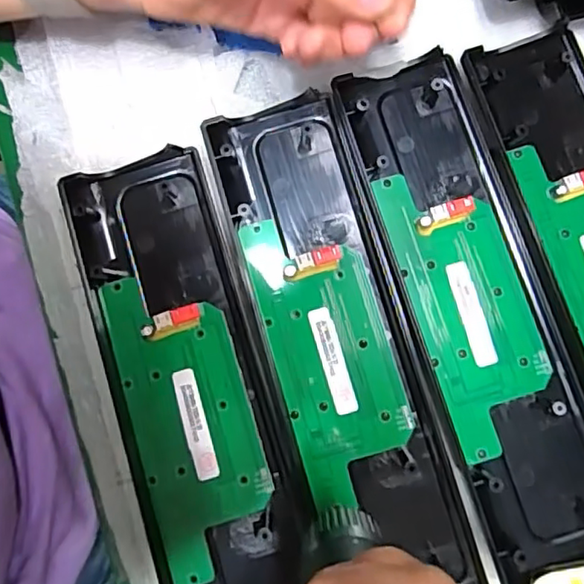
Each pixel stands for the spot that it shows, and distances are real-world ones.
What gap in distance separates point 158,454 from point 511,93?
254 mm

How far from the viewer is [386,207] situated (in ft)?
0.936

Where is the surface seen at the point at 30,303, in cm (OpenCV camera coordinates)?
(-16.4, 0.6, 36.3)

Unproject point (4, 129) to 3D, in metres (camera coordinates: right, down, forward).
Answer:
(-0.153, -0.086, 0.292)

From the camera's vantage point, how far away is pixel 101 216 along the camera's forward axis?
0.922ft

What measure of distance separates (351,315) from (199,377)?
0.077 meters

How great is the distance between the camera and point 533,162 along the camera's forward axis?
11.47 inches

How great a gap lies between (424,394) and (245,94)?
17.4 centimetres

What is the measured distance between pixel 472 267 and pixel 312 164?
9.3 centimetres

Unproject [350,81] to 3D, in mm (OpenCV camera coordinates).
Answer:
(30, -106, 282)

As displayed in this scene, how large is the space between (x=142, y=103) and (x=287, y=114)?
0.077m

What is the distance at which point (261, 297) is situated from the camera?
0.282 metres

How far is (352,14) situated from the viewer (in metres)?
0.216

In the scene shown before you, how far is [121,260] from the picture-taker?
0.285 meters

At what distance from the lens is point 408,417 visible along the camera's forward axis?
28.2 centimetres

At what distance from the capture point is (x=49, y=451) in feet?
1.190

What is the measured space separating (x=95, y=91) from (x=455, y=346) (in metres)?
0.224

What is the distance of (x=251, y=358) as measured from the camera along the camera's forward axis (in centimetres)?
28.5
